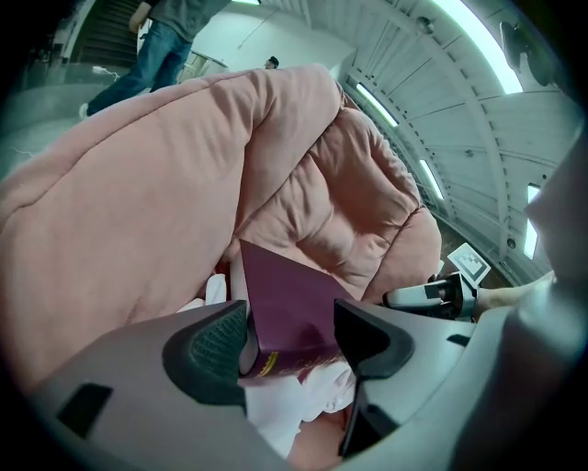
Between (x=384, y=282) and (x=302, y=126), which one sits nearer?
(x=302, y=126)

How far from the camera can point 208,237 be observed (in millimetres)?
130

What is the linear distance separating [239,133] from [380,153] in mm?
325

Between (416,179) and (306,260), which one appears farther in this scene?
(416,179)

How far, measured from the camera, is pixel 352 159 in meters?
0.275

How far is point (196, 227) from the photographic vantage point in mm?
111

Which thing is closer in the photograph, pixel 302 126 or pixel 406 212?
pixel 302 126

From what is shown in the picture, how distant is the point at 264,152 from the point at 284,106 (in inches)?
2.88

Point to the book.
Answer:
(289, 316)

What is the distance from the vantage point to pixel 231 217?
15.8 centimetres

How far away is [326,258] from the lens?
0.326 meters

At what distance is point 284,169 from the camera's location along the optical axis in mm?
224

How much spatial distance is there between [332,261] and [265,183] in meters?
0.238

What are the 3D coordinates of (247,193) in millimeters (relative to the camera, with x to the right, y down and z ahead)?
(-67, -58, 201)

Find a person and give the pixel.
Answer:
(157, 40)

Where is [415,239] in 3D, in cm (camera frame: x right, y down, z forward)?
(36.8, 2.2, 33.6)

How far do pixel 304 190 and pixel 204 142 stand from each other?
199 mm

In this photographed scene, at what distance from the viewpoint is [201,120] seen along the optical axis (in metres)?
0.092

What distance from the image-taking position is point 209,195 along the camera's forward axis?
0.116 metres
